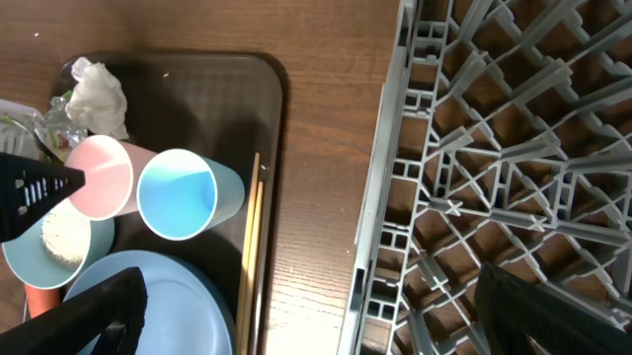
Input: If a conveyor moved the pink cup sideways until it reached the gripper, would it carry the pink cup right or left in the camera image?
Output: right
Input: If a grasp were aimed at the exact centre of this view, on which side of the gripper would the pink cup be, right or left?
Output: left
